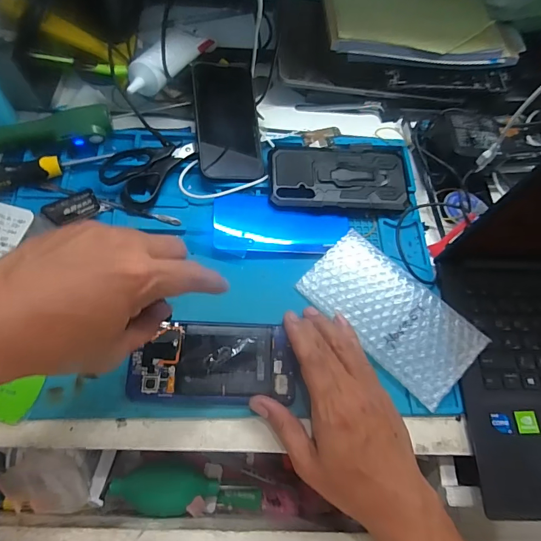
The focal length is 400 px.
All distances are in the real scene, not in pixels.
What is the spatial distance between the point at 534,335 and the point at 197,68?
46.3cm

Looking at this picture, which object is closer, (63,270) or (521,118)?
(63,270)

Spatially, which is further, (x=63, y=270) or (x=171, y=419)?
(x=171, y=419)

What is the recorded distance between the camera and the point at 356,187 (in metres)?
0.447

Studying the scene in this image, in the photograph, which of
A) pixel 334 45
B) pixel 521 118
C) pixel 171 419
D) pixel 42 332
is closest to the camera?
pixel 42 332

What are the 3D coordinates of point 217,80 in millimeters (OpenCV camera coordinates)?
(-63, -225, 458)

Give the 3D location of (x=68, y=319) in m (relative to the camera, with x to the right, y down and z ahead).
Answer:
(-0.108, 0.026, 0.204)

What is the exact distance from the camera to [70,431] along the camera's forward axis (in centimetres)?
33.8

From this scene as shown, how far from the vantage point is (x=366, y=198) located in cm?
44.0

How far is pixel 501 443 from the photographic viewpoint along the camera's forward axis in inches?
14.34

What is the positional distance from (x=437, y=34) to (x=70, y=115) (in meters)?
0.445

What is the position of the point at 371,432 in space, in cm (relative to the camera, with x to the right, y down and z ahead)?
(7.8, 12.5, 31.4)

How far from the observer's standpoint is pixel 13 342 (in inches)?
7.64

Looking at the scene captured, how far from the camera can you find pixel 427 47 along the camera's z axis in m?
0.483

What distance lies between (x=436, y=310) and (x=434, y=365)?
0.176ft

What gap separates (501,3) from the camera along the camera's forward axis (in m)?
0.514

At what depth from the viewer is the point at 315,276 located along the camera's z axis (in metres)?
0.410

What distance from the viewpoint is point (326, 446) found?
1.019 feet

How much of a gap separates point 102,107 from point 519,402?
0.517 m

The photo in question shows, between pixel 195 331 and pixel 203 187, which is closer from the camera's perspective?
pixel 195 331

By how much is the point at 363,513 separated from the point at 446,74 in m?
0.507

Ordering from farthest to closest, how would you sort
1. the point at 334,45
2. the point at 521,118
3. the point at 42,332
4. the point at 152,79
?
the point at 521,118 → the point at 334,45 → the point at 152,79 → the point at 42,332

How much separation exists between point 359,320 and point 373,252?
0.075 metres
